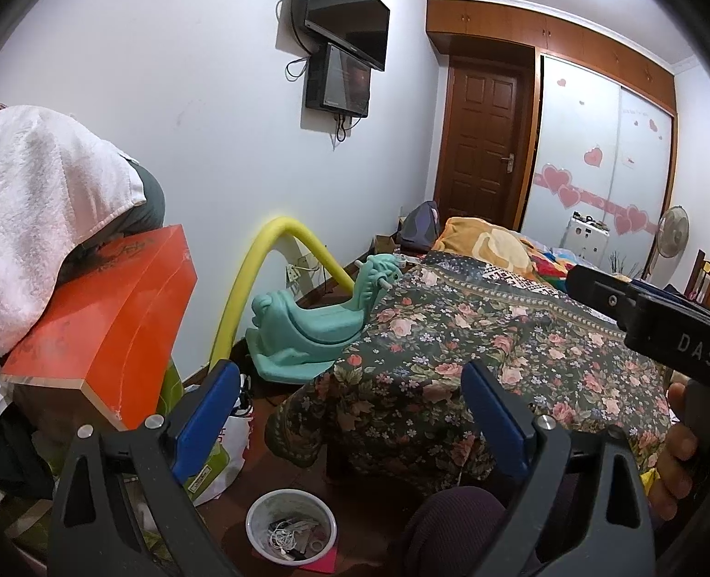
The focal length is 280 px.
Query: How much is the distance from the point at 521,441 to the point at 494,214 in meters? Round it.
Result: Straight line: 3.1 m.
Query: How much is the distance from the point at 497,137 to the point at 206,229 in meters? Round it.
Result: Straight line: 2.9 m.
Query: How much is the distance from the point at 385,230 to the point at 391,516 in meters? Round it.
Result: Straight line: 1.9 m.
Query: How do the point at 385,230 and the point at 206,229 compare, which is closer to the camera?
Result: That's the point at 206,229.
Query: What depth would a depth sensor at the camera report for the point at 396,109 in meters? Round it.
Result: Around 1.7 m.
